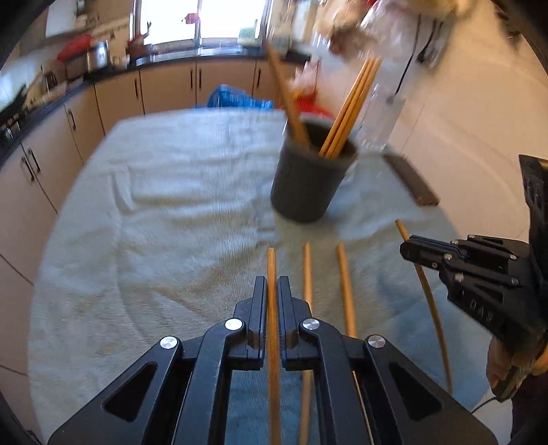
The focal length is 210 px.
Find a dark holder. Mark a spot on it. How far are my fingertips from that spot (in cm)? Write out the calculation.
Where the fingertips would meet: pixel (272, 283), depth ≈ 13.1 cm
Dark holder: pixel (307, 179), depth ≈ 20.4 cm
Ahead = object depth − fingertip depth = 20.4 − 13.1 = 7.3 cm
Right of the fingertips ≈ 3.5 cm
Down from the fingertips ≈ -8.3 cm
Straight-line distance = √(ahead² + right² + down²) = √(7.3² + 3.5² + (-8.3)²) = 11.6 cm
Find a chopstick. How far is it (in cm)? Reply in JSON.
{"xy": [299, 133], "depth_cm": 20.6}
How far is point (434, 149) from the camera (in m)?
0.445
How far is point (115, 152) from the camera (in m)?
0.295
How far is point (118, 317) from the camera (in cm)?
14.6
